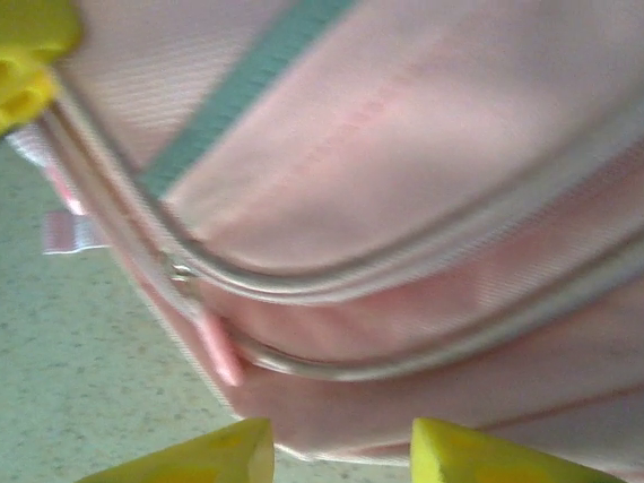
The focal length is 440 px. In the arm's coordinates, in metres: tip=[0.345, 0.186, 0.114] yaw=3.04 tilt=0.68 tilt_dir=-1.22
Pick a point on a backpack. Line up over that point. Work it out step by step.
Backpack: pixel (390, 214)
Where the gripper would land: (376, 417)
Error right in the image ≈ 0.010 m
Error up in the image ≈ 0.049 m
Image right, in the arm's axes = (cos(yaw), sin(yaw)) = (cos(3.04), sin(3.04)) = (-0.995, 0.101)
Image up, in the arm's axes = (-sin(yaw), cos(yaw)) = (-0.101, -0.995)
Move = error right × image right + error up × image up = 0.010 × (-0.995, 0.101) + 0.049 × (-0.101, -0.995) = (-0.015, -0.048) m
Goal = tip + move = (0.345, 0.186) + (-0.015, -0.048) = (0.330, 0.138) m
Length of the move = √((-0.015)² + (-0.048)²) = 0.050 m
Lined up to begin with (within 0.02 m)? 0.050 ≥ 0.02, so no
